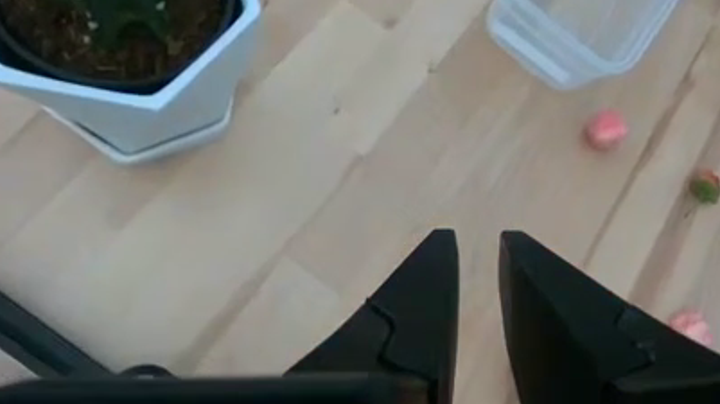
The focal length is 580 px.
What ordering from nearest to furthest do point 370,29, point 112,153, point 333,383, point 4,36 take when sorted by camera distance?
point 333,383, point 4,36, point 112,153, point 370,29

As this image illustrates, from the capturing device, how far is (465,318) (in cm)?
42.6

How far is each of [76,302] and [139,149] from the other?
0.103 metres

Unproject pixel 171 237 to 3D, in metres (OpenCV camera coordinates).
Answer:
(-0.123, 0.023, 0.405)

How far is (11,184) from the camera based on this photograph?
39.6cm

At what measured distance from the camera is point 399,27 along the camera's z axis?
46.2cm

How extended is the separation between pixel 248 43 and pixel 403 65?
163 mm

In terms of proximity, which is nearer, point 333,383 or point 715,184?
point 333,383

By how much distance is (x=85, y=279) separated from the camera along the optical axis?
0.393 metres

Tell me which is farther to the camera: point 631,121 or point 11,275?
point 631,121

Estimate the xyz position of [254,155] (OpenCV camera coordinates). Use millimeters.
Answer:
(-74, -34, 424)

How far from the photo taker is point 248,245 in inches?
16.23

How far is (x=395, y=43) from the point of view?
45.8cm

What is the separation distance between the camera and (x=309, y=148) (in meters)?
0.431

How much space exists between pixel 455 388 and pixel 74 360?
0.798 ft

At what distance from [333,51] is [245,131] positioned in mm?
93

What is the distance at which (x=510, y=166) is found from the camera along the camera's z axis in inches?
17.87

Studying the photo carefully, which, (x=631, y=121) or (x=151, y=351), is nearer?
(x=151, y=351)

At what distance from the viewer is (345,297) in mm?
415

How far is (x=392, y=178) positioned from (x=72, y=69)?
0.223m

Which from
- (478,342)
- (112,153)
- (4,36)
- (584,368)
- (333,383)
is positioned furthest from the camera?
(478,342)

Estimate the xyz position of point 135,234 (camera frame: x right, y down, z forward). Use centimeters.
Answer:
(-14.5, 2.0, 40.2)

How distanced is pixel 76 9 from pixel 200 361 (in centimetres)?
22.7
